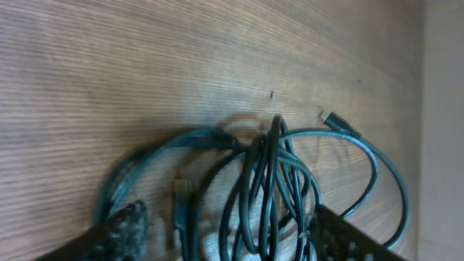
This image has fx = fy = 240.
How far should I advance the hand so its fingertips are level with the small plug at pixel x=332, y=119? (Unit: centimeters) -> 17.0
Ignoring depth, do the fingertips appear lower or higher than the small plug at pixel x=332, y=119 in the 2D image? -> lower
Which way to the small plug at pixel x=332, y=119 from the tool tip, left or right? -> right
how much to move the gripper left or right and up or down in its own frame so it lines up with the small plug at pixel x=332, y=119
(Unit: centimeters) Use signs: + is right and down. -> 11.2, 3.2
